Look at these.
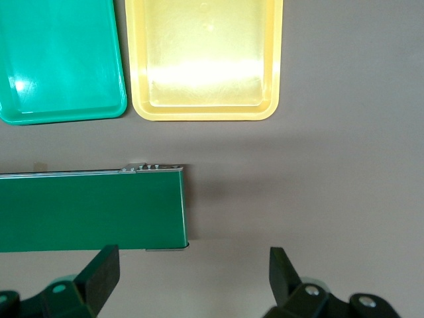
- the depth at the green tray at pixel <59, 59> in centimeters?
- 47.9 centimeters or so.
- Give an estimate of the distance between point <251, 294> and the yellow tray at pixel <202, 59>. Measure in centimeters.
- 51.4 centimeters or so.
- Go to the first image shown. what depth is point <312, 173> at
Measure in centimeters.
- That's 51.1 centimeters.
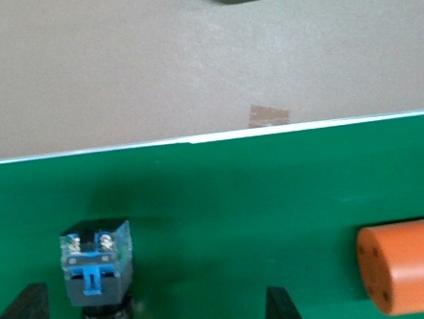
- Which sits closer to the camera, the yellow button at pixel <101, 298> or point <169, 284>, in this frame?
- The closer one is the yellow button at pixel <101, 298>.
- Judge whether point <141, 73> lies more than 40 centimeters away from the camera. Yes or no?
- No
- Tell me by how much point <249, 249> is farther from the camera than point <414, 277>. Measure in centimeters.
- Just about 3.2 centimeters.
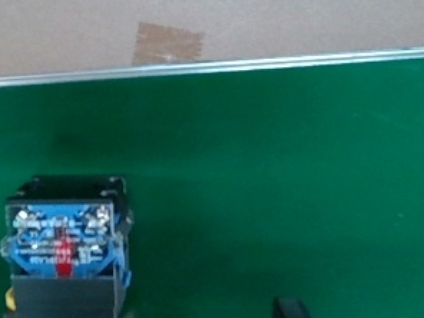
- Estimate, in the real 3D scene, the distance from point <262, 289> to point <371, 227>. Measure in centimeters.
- Just about 4.2 centimeters.
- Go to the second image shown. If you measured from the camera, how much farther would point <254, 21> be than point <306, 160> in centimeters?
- It's 5.8 centimeters deeper.
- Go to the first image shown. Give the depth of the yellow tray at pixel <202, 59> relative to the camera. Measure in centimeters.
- About 47.0 centimeters from the camera.
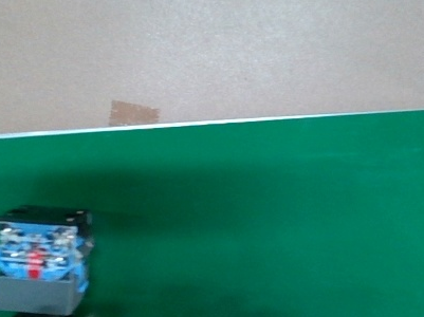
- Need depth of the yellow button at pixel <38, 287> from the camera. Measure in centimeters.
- Around 15.3 centimeters.
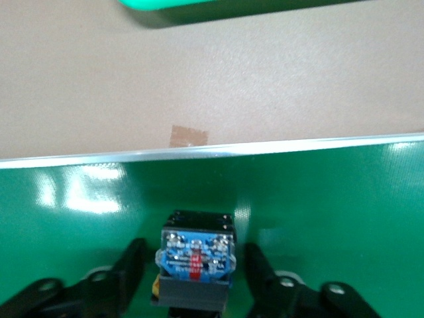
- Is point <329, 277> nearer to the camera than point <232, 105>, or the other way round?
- Point <329, 277> is closer to the camera.
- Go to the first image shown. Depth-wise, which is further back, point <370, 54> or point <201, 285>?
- I'd go with point <201, 285>.
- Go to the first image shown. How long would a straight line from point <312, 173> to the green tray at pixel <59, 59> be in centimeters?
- Best guess: 53.5 centimeters.
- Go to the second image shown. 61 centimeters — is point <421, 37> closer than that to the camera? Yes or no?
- Yes
